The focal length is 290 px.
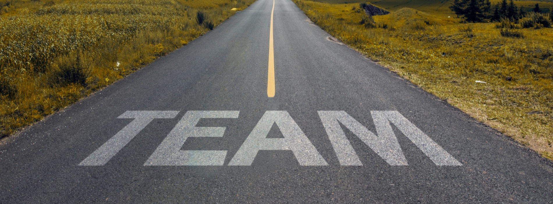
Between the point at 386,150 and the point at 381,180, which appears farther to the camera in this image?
the point at 386,150

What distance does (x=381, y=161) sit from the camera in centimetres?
328

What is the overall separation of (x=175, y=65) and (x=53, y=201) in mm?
5891

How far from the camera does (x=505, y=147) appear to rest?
11.9ft

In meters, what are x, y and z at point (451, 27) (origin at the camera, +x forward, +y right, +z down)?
(16.19, 9.77, -4.16)

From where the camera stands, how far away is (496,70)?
7641mm

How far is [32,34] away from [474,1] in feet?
136

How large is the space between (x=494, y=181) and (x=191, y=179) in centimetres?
304

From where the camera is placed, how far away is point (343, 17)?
24656 millimetres

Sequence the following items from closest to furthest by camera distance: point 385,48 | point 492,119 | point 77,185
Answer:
point 77,185 → point 492,119 → point 385,48

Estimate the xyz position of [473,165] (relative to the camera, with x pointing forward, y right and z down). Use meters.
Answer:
(3.21, 2.18, 0.70)

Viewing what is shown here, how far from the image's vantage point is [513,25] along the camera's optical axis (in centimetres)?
1366

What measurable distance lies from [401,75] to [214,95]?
15.3 feet

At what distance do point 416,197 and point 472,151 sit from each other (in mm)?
1374

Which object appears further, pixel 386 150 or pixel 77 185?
pixel 386 150

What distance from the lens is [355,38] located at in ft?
40.7

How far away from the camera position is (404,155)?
3.40 m

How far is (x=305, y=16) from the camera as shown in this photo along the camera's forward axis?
2442cm

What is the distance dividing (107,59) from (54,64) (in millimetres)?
1825

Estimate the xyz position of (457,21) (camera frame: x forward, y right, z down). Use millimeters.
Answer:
(28453, 17744, -7853)

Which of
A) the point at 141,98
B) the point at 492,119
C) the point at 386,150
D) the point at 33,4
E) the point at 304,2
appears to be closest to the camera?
the point at 386,150

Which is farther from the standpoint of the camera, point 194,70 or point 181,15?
point 181,15

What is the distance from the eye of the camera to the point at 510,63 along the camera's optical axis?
8180mm
